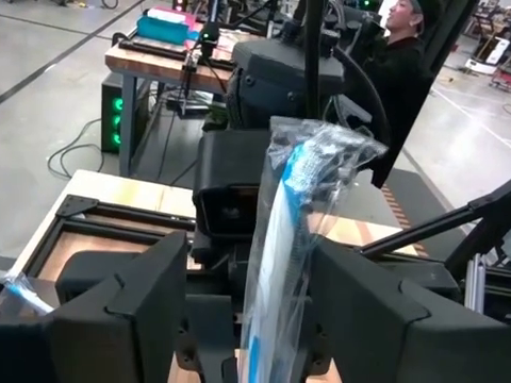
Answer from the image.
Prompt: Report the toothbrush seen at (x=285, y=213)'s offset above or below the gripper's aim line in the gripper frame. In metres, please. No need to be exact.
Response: 0.02m up

